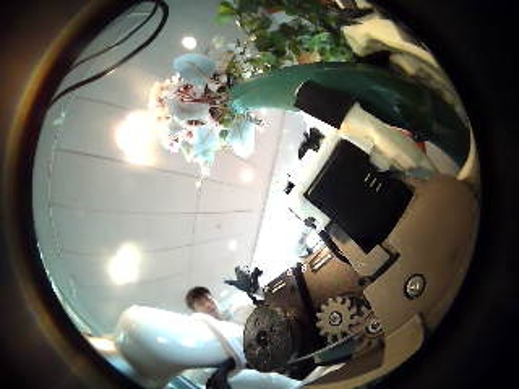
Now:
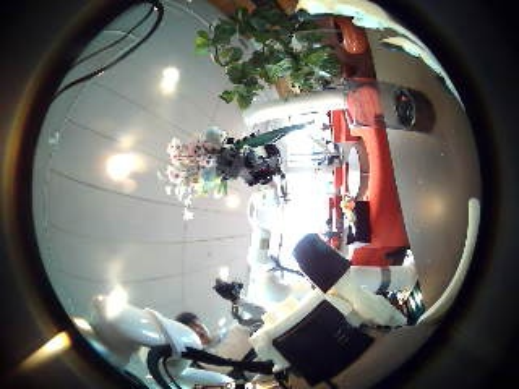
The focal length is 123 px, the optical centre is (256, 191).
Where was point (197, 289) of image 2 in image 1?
[204, 261]
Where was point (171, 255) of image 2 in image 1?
[181, 227]
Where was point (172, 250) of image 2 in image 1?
[183, 222]
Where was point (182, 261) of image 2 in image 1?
[192, 233]
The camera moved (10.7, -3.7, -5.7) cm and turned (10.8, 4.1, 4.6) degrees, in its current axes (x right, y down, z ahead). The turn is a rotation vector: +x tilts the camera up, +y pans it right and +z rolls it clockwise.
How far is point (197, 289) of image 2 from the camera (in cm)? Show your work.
In image 1: (204, 261)
Lens distortion: too large to triangulate
Estimated depth ≈ 187.0 cm
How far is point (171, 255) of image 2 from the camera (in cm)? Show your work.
In image 1: (181, 227)
Lens distortion: too large to triangulate
Estimated depth ≈ 156.8 cm
